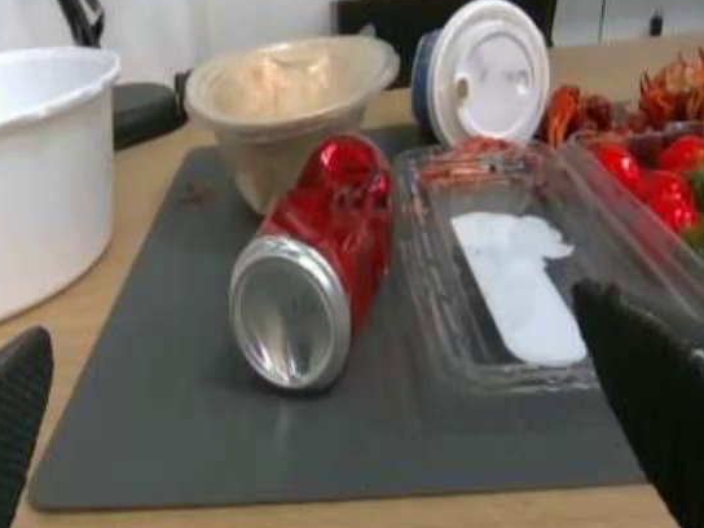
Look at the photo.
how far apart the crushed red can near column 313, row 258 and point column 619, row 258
16.1 cm
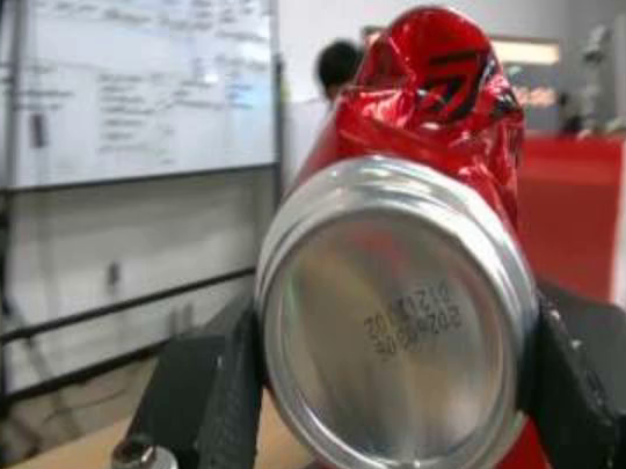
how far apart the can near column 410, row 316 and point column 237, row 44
292.6 cm
